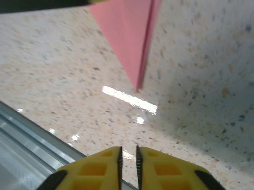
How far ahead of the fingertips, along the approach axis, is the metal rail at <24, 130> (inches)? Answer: 4.3 inches
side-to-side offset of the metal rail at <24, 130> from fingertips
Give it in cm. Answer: left 15.3 centimeters
